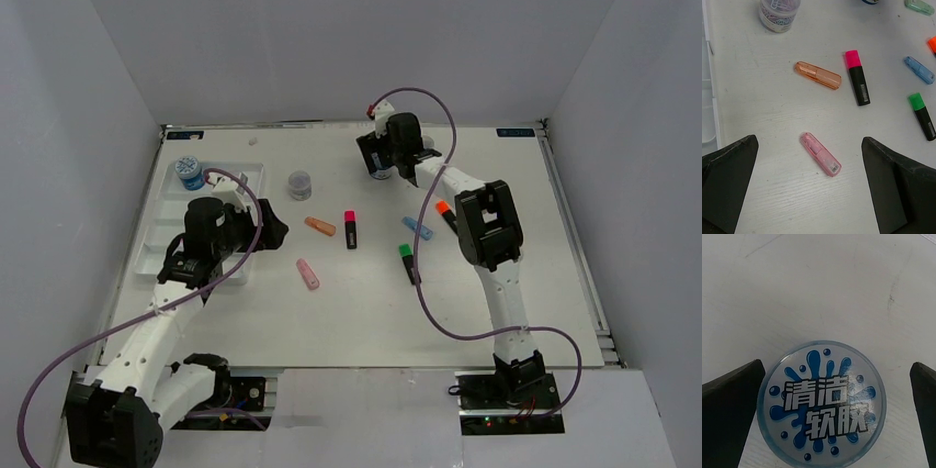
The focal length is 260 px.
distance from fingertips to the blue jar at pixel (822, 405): 29 millimetres
